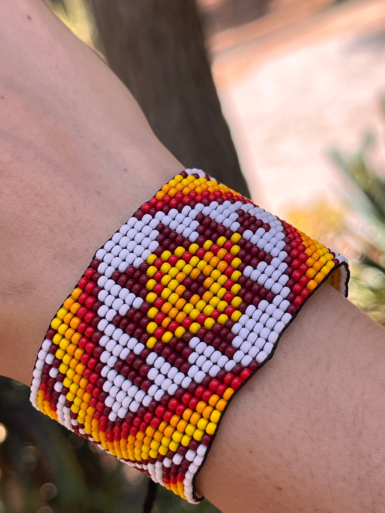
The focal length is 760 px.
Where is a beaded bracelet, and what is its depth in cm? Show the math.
Pixel: (176, 325)
Opposite edges: (86, 436), (264, 210)
Apparent size = √((264 - 86)² + (436 - 210)²) = 288 px
Real size ≈ 5.9 cm
Depth = focal length · real size / apparent size = 760 · 5.9 / 288 = 15.6 cm
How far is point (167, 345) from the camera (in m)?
0.154
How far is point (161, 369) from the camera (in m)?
0.152
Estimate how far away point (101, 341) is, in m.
0.155
